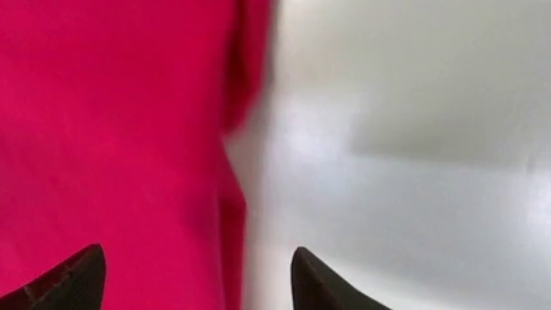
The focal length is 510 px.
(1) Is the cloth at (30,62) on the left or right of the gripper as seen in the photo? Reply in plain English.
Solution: Horizontally, the cloth at (30,62) is offset from the gripper to the left.
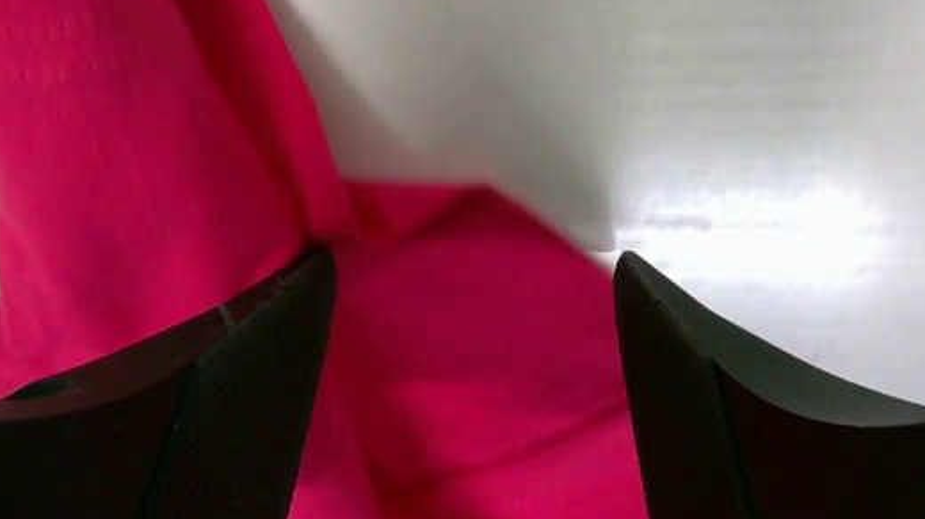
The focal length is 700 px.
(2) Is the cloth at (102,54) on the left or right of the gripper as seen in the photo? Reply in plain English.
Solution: Horizontally, the cloth at (102,54) is offset from the gripper to the left.
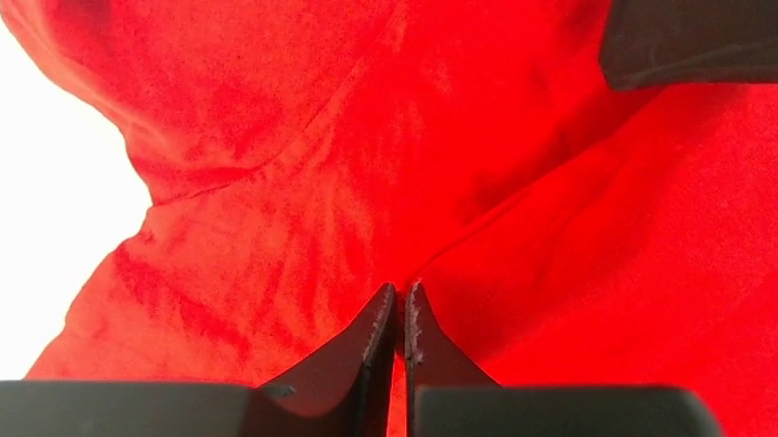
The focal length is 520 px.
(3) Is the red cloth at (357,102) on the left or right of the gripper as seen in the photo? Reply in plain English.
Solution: Horizontally, the red cloth at (357,102) is offset from the gripper to the left.
